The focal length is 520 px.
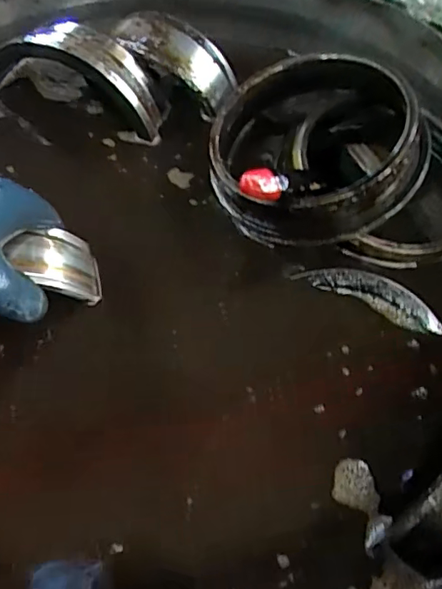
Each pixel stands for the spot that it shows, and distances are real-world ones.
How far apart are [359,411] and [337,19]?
360mm

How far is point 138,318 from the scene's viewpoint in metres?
0.411

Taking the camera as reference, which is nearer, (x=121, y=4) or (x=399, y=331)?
(x=399, y=331)

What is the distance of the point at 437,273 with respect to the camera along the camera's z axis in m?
0.425

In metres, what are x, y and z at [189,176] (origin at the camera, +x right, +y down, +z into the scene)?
(-0.027, -0.101, 0.451)

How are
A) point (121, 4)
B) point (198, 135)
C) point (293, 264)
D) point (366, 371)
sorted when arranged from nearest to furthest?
point (366, 371) < point (293, 264) < point (198, 135) < point (121, 4)

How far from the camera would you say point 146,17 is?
0.470 metres

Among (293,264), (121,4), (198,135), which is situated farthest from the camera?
(121,4)

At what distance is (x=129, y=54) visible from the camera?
1.538 feet

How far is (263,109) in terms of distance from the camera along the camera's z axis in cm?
46.9

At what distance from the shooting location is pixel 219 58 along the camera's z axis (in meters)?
0.497

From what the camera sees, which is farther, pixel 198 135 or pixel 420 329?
pixel 198 135

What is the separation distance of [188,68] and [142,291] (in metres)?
0.205

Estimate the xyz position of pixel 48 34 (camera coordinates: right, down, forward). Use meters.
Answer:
(-0.146, -0.219, 0.442)

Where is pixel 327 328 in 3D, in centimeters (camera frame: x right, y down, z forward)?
(7.9, 2.5, 39.0)

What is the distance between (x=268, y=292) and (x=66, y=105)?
26.5 centimetres

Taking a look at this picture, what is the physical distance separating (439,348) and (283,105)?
0.248m

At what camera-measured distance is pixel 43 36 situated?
1.431 ft

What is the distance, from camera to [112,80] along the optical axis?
0.447 metres

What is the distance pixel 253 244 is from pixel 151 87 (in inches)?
7.32

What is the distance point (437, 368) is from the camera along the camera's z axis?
376 millimetres

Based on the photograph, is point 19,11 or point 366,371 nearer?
point 366,371

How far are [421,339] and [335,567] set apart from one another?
169 millimetres
